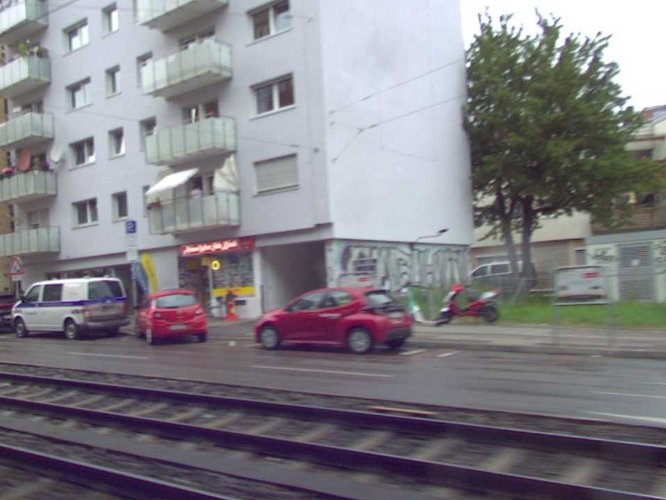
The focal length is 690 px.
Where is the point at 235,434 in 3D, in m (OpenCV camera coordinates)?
(-1.33, 2.46, 9.32)

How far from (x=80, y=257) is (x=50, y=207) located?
2987mm

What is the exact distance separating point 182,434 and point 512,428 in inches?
171

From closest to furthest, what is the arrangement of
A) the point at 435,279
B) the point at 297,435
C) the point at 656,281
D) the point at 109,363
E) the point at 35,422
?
the point at 297,435 → the point at 35,422 → the point at 109,363 → the point at 656,281 → the point at 435,279

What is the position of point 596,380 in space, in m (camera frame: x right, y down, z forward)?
(4.91, 2.43, 14.09)

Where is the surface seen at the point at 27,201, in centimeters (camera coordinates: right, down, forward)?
(-1436, -229, 3097)

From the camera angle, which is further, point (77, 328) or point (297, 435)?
point (77, 328)

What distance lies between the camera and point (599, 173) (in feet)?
102

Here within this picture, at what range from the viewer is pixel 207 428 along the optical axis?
959 cm

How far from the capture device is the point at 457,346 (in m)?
19.4

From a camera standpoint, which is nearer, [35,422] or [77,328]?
[35,422]

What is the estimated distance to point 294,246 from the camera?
2429 centimetres

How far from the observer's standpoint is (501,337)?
68.7 ft

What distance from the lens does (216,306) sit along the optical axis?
26670 mm

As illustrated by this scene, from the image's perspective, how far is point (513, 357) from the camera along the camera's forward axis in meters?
16.8

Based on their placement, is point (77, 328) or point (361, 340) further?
point (77, 328)

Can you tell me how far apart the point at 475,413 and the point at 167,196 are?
17485 millimetres

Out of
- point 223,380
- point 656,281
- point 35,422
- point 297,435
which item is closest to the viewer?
point 297,435

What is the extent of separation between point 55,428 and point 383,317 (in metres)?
8.62

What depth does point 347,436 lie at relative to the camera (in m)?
8.57

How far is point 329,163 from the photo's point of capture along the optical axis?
2389 cm

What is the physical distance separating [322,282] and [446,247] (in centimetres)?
581

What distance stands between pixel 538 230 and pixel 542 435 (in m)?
30.6
